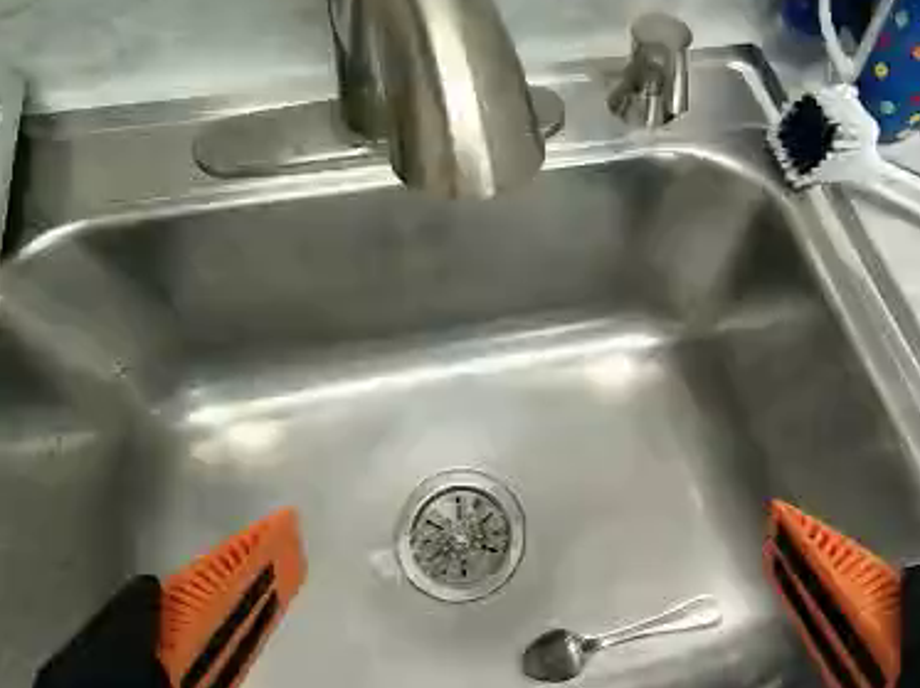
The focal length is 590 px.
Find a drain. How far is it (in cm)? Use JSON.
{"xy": [460, 533], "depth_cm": 51.8}
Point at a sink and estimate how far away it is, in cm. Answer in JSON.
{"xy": [654, 435], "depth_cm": 55.8}
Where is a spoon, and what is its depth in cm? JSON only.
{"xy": [561, 652], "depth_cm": 47.6}
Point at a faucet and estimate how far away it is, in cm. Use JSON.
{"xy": [430, 35], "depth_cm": 17.8}
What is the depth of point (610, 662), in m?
0.474
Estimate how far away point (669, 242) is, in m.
0.490
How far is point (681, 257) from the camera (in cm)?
49.9
